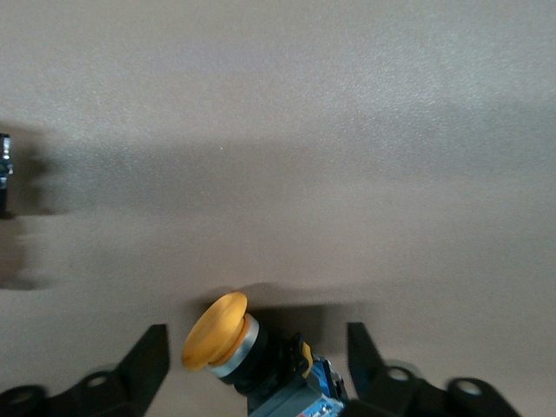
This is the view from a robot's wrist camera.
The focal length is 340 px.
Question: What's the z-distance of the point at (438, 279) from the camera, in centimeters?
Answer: 16.5

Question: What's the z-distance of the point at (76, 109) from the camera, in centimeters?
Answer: 14.7

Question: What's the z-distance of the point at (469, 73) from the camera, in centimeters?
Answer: 14.4

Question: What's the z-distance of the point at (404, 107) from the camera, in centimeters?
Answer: 14.7

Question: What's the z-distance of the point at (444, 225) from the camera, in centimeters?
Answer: 15.9

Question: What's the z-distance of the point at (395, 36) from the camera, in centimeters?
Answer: 14.1

